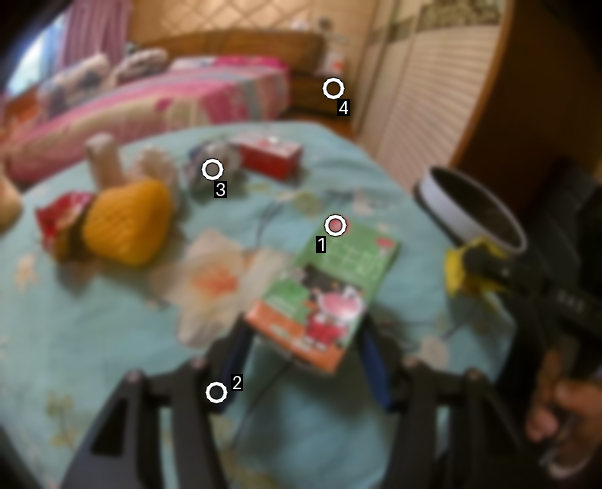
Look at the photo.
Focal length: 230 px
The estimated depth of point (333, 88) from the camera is 163.8 cm.
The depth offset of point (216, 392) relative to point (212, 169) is -13.8 cm.
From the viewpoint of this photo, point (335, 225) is 13.0 cm away.
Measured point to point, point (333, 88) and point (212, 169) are 200.0 cm apart.
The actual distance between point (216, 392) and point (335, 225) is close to 10.2 cm.
